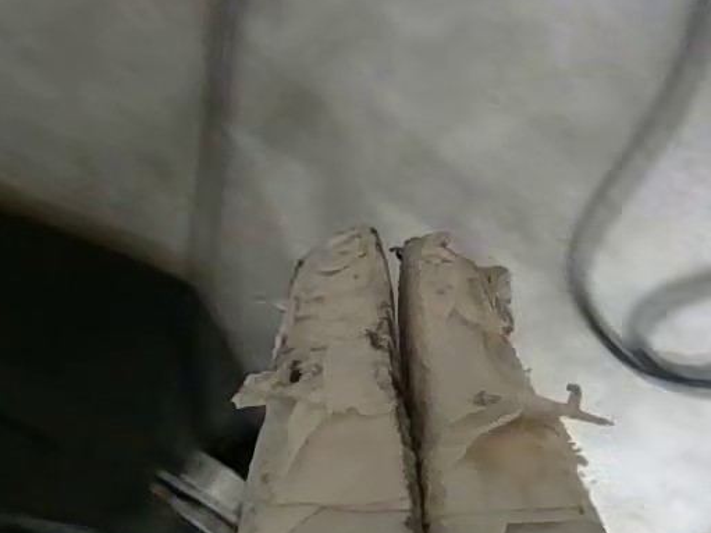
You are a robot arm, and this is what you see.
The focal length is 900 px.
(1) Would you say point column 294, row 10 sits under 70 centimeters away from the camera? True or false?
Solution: true
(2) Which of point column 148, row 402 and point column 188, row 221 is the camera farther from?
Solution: point column 188, row 221
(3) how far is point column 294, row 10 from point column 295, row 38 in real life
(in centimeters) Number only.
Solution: 1.3
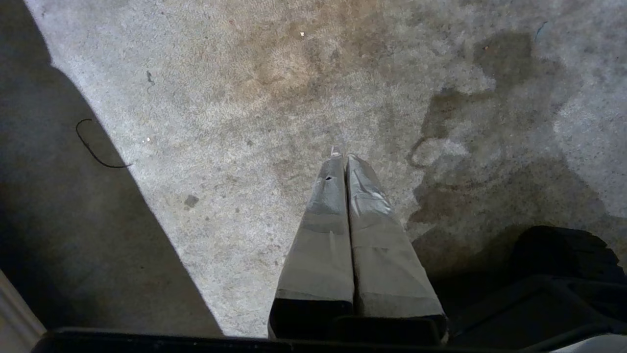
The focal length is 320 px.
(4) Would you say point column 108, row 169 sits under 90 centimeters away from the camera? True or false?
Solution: true
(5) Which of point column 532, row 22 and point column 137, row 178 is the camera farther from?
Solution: point column 137, row 178
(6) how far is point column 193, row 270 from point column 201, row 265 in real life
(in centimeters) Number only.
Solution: 1.8
